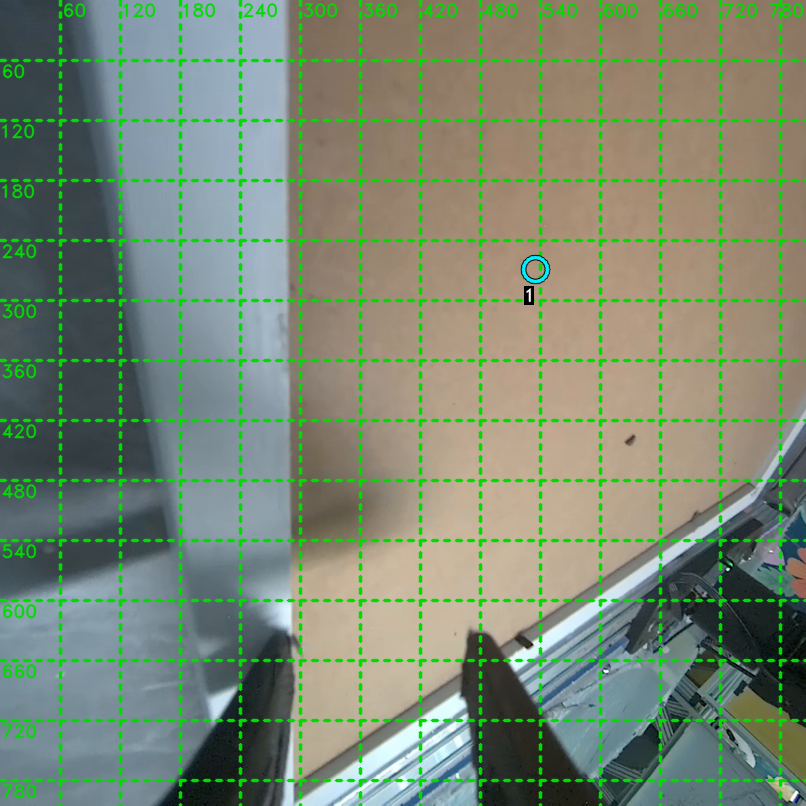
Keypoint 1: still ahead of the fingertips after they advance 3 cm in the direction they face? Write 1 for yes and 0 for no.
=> 1
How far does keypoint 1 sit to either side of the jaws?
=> Roughly 3 cm to the right for keypoint 1.
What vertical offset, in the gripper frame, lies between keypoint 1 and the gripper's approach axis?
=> Moving 7 cm up aligns it.
